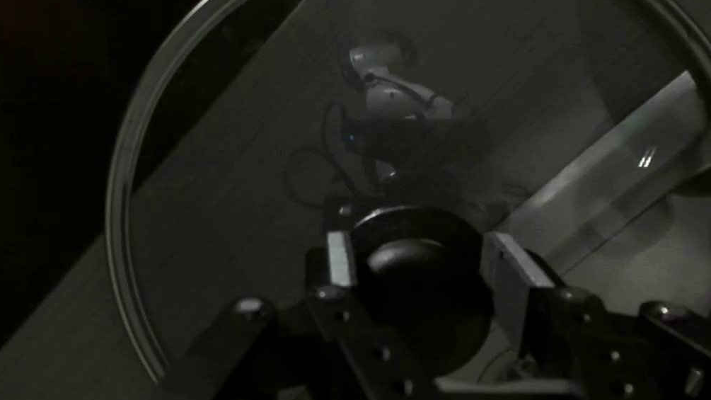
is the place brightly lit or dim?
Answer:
it's pretty dim, with the top left corner almost completely black.
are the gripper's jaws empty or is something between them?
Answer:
there's a round black knob between the jaws.
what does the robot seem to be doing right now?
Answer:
it seems to be gripping a clear glass lid by its knob, maybe to lift it or put it down.
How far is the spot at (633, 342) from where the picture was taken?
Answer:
109 mm
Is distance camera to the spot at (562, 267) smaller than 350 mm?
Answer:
yes
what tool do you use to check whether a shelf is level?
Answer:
a spirit level
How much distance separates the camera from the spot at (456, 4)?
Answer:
194 mm
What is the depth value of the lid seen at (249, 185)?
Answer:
214 mm
